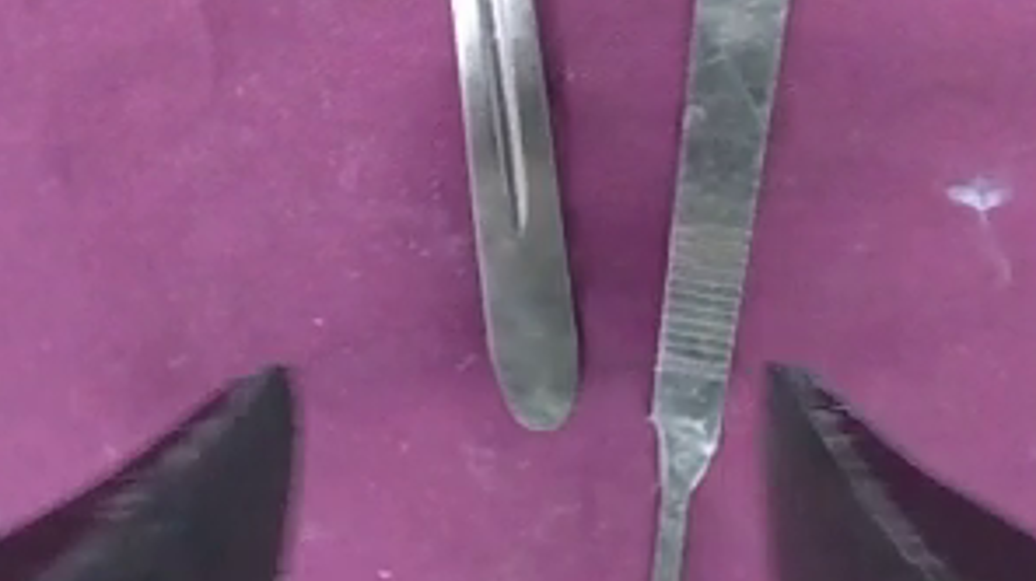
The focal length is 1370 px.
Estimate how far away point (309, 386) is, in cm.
18.9
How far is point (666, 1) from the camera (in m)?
0.165
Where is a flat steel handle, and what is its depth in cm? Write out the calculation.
Pixel: (726, 85)
Opposite edges: (678, 164), (762, 175)
Apparent size = √((762 − 678)² + (175 − 164)²) = 85 px
Actual size ≈ 1.1 cm
Depth = focal length × actual size ÷ apparent size = 1370 × 1.1 ÷ 85 = 17.7 cm
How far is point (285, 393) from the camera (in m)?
0.141
